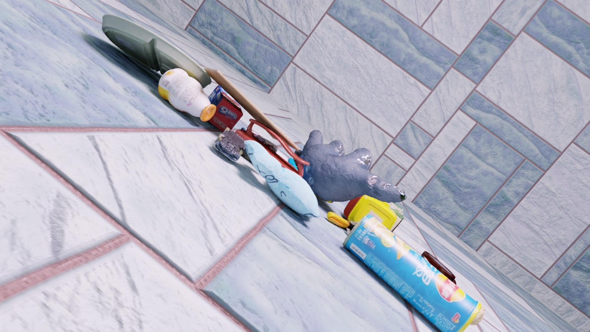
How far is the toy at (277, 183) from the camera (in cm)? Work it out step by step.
Opposite edges: (244, 148), (319, 215)
Actual span across the view ~ 16.3 cm
Span in pixels = sqrt((319 - 244)**2 + (215 - 148)**2) = 101 px
Focal length ~ 420 px
Distance from the camera = focal length * actual span / span in pixels = 420 * 16.3 / 101 = 67.8 cm
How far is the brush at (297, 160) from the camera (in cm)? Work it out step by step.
Opposite edges: (236, 129), (303, 175)
Actual span across the view ~ 15.0 cm
Span in pixels = sqrt((303 - 236)**2 + (175 - 129)**2) = 81 px
Distance from the camera = focal length * actual span / span in pixels = 420 * 15.0 / 81 = 77.8 cm
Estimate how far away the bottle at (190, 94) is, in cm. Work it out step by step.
Opposite edges: (162, 74), (212, 116)
Actual span across the view ~ 11.7 cm
Span in pixels = sqrt((212 - 162)**2 + (116 - 74)**2) = 65 px
Distance from the camera = focal length * actual span / span in pixels = 420 * 11.7 / 65 = 75.6 cm
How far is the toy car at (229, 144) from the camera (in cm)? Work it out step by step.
Opposite edges: (218, 135), (242, 154)
Actual span across the view ~ 5.1 cm
Span in pixels = sqrt((242 - 218)**2 + (154 - 135)**2) = 31 px
Distance from the camera = focal length * actual span / span in pixels = 420 * 5.1 / 31 = 69.1 cm
